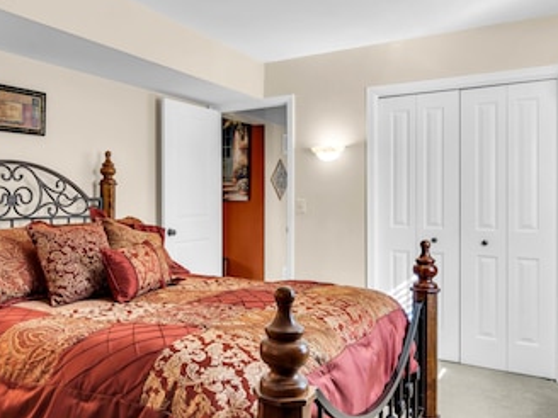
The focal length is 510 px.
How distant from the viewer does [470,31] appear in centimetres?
389

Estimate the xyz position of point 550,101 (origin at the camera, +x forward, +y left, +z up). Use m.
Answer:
(3.69, -1.82, 0.74)

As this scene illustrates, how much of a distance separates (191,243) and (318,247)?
1.10 meters

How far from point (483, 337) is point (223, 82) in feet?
9.02

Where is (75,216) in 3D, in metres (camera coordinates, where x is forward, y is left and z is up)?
(3.45, 1.43, -0.05)

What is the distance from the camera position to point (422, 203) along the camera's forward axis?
414 cm

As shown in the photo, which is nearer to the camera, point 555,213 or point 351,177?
point 555,213

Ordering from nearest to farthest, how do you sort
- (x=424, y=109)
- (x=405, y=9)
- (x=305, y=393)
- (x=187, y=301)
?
(x=305, y=393) → (x=187, y=301) → (x=405, y=9) → (x=424, y=109)

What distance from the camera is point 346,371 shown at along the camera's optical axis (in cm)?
183

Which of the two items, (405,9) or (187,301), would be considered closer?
(187,301)

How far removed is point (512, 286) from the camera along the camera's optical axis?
3.87 m

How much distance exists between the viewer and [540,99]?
372 cm

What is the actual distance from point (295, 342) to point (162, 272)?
1587mm

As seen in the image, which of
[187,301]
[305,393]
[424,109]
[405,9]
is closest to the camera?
[305,393]

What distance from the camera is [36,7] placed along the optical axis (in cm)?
252

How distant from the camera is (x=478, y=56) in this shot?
12.7 feet

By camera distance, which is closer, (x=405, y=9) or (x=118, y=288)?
(x=118, y=288)

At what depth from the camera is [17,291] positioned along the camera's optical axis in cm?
225

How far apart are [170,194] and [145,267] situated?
67.2 inches

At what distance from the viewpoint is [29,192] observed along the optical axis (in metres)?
3.18

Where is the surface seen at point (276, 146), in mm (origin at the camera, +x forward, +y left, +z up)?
(6148, 52, 749)

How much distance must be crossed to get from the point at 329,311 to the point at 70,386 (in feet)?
3.29

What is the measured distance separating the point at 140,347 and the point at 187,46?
2637 millimetres
